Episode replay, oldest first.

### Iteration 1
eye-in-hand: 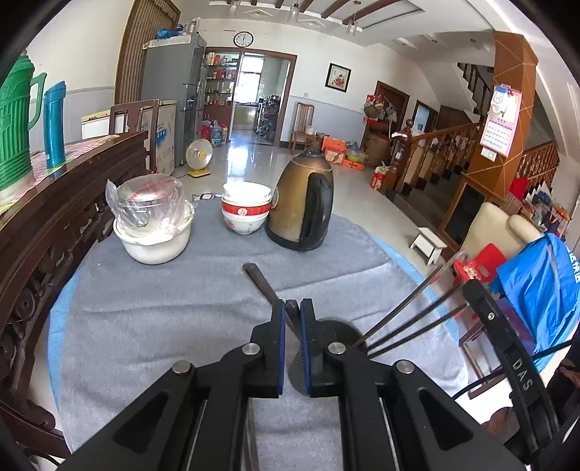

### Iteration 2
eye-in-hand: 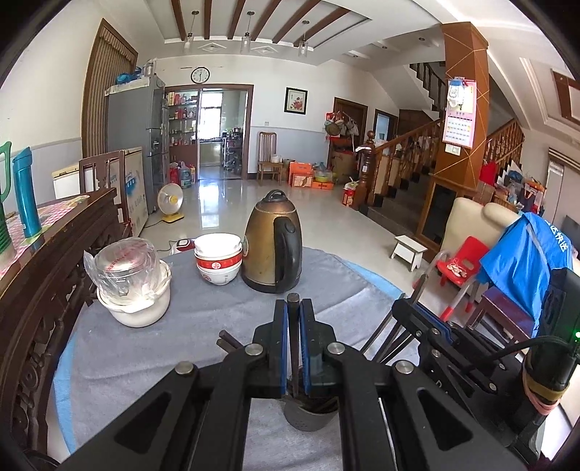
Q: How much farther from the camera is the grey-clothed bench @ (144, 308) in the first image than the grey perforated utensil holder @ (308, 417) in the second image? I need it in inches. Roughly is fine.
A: 4 in
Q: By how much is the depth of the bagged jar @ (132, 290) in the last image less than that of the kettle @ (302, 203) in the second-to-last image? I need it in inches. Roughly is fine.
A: 6 in
